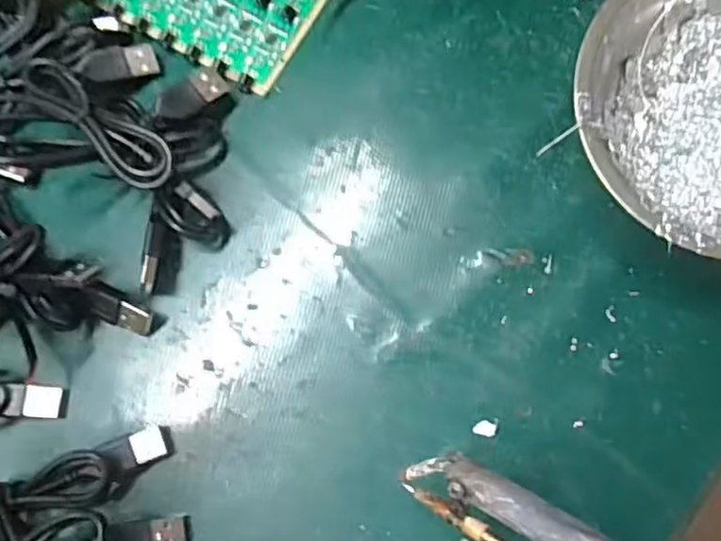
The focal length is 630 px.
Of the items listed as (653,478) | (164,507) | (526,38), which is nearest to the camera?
(653,478)

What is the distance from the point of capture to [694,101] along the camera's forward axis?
0.27 metres

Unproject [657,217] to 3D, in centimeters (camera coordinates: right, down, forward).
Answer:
(10.9, -2.0, 22.3)

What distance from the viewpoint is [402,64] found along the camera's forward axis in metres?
0.30

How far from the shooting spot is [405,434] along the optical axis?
0.839 feet

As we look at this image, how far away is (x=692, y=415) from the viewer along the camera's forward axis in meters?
0.24

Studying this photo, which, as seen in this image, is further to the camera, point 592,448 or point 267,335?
point 267,335

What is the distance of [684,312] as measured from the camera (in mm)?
251

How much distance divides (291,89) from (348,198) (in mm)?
57

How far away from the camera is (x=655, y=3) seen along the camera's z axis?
254 mm

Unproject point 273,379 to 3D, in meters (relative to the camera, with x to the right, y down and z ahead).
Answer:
(-0.035, 0.046, 0.269)

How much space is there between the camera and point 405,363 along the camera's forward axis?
0.858 ft

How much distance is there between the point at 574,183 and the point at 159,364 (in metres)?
0.19

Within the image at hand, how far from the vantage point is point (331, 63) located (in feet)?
0.98

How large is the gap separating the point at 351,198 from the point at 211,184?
2.42 inches

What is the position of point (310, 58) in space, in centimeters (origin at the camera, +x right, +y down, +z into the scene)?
(-2.0, -9.4, 30.2)

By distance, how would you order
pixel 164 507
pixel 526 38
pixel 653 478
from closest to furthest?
pixel 653 478 → pixel 164 507 → pixel 526 38

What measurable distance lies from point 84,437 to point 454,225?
175mm

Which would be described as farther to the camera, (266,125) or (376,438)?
(266,125)

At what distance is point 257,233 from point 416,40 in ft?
0.37

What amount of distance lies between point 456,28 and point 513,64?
3.1cm

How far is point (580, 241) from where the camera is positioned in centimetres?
26.4
